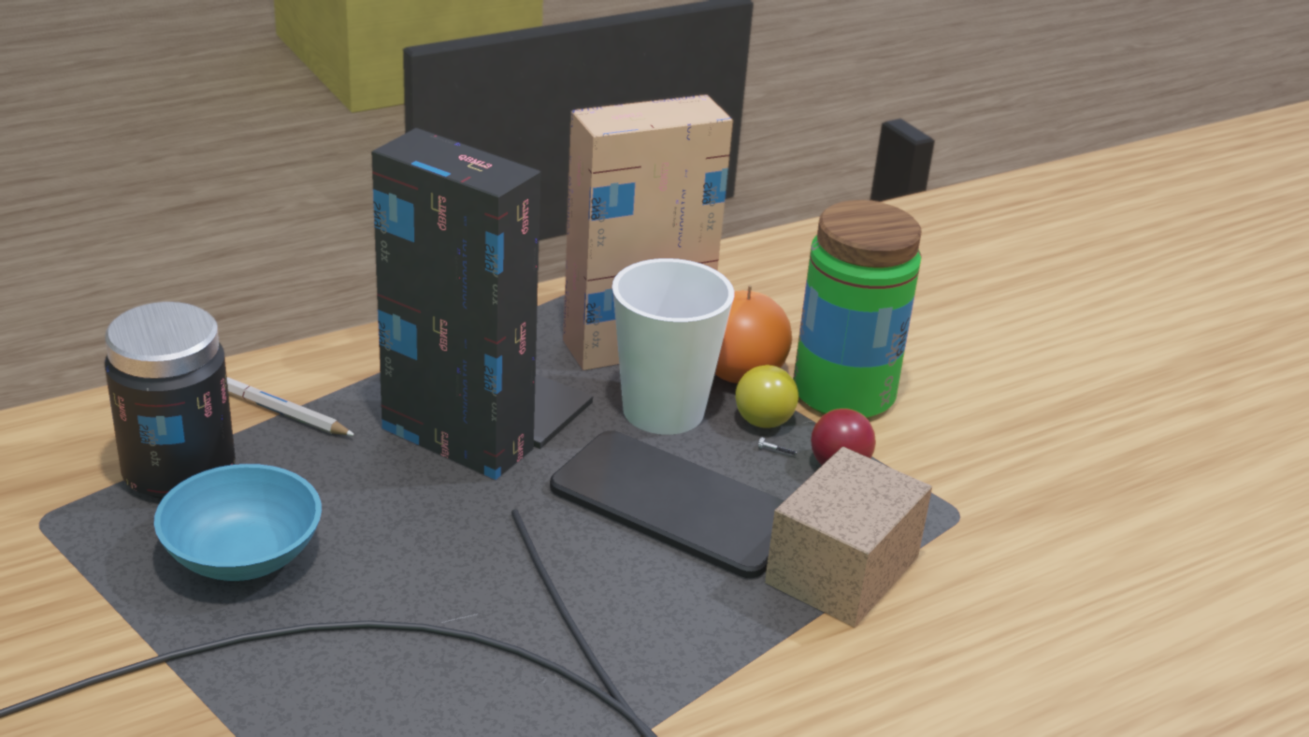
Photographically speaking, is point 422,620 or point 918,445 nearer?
point 422,620

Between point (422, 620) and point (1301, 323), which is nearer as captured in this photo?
point (422, 620)

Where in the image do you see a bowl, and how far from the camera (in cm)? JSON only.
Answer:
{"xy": [238, 520], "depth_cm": 89.6}

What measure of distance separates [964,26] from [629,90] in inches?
48.37

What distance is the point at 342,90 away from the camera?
111.52 inches

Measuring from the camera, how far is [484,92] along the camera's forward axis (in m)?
2.29

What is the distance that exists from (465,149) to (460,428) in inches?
6.66

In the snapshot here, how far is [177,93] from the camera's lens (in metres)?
2.85

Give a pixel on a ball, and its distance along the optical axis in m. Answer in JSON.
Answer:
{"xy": [767, 397], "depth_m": 0.986}

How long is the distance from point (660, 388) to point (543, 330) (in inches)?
5.81

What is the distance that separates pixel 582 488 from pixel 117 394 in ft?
0.88

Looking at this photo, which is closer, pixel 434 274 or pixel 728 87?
pixel 434 274

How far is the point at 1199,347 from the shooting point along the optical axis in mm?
1129

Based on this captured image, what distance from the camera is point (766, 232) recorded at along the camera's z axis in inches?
48.51

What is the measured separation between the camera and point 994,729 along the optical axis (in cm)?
80.5

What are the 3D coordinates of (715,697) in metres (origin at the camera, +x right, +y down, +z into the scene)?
(0.031, 0.169, 0.811)

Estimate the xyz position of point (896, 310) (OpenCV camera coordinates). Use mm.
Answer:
(150, -36, 980)

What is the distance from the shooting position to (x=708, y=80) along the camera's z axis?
248.8 cm

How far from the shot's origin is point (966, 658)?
0.85 metres
